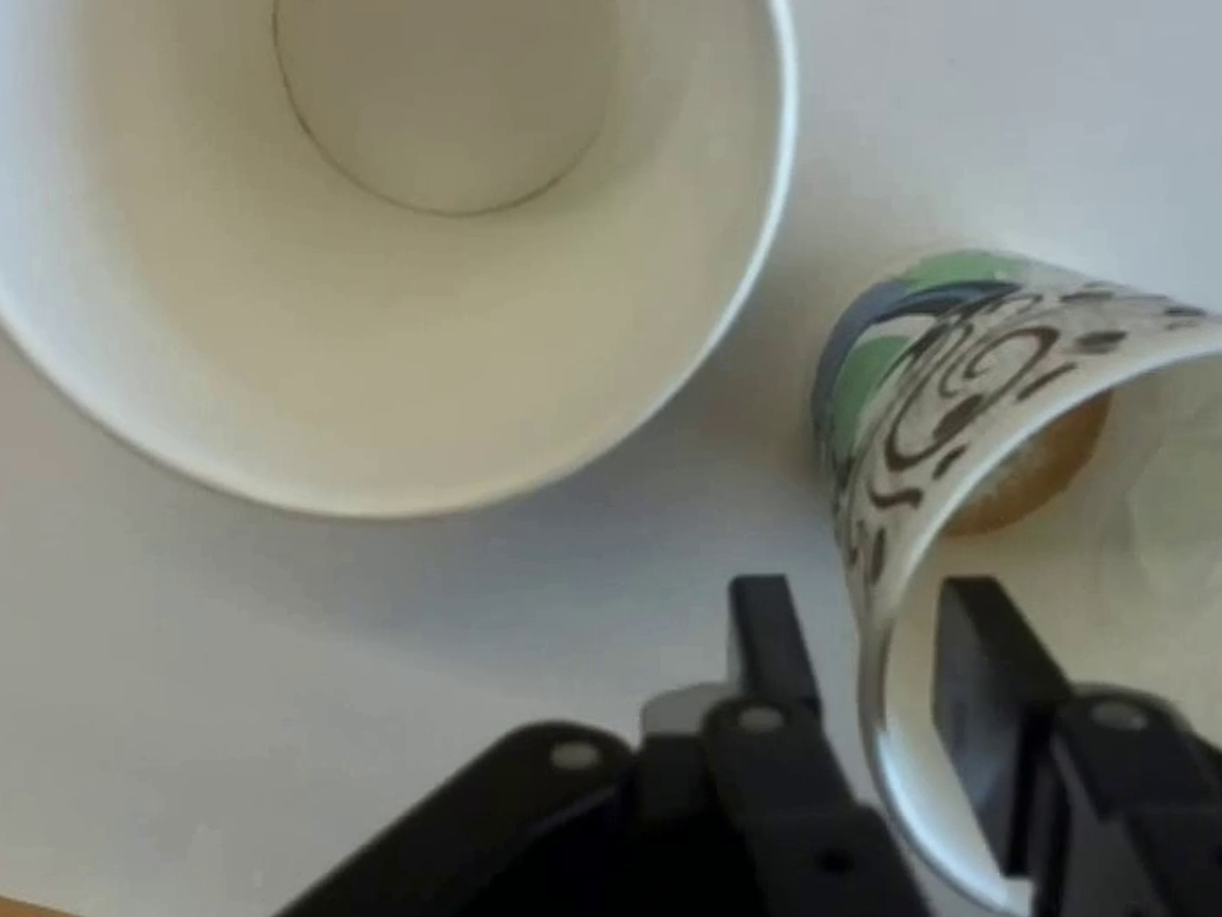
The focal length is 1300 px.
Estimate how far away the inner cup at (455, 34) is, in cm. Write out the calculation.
Real span ~ 6.0 cm
Edges: (276, 34), (617, 34)
Apparent span = 617 - 276 = 341 px
Distance from the camera = focal length * real span / apparent span = 1300 * 6.0 / 341 = 22.9 cm
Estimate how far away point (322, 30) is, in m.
0.23
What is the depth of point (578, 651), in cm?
28.8
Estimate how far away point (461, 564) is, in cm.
27.7
